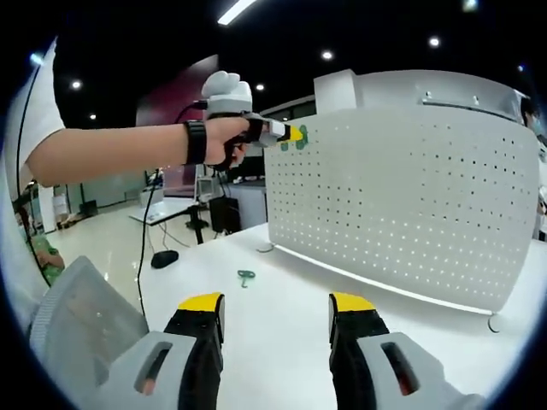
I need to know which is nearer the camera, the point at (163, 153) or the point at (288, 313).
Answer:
The point at (163, 153).
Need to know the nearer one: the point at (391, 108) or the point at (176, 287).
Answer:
The point at (391, 108).
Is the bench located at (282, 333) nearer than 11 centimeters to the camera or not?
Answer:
No.
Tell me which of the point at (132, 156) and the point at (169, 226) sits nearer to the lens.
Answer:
The point at (132, 156).
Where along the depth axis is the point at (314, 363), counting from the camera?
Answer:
Approximately 18.1 centimeters.
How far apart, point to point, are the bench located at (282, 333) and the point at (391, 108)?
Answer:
Approximately 43.5 centimeters.
